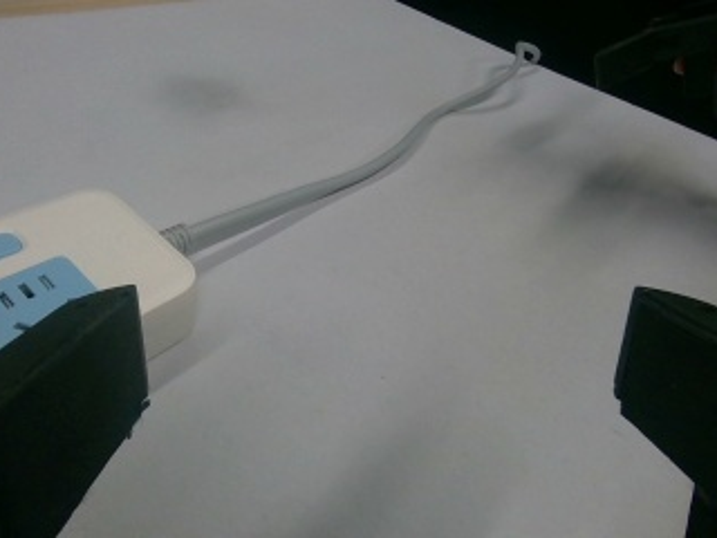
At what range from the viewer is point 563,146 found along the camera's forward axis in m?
0.406

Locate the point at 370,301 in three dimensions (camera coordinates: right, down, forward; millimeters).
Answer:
(5, 15, 230)

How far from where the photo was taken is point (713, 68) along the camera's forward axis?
314 millimetres

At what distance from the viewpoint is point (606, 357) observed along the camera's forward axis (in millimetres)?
241

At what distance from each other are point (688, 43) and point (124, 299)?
1.168ft

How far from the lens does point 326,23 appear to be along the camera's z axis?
1.582ft

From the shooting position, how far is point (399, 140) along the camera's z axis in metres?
0.349

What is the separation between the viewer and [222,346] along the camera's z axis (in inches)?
7.54

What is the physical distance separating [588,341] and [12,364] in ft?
0.804

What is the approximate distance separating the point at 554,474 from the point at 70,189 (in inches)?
9.90

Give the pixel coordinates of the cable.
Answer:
(343, 178)

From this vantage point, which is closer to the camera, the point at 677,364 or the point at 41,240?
the point at 677,364

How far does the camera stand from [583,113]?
471mm

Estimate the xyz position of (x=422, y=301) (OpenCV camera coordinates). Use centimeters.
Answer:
(3.1, 1.6, 23.8)

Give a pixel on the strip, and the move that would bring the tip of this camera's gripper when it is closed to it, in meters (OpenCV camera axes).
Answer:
(30, 279), offset (-0.113, -0.004, 0.042)

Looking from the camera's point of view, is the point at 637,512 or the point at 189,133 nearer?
the point at 637,512

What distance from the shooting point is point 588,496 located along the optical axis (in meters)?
0.184

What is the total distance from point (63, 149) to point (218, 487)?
8.02 inches

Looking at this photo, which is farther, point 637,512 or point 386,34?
point 386,34
